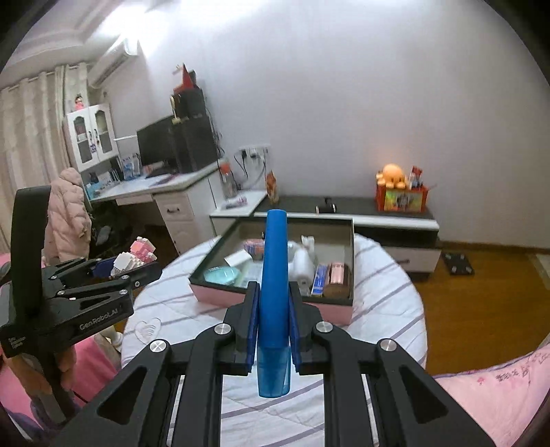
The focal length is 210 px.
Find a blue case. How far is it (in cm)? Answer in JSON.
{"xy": [273, 275], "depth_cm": 11.4}
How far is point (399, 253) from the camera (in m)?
1.083
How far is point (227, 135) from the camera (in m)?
1.435
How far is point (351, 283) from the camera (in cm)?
29.5
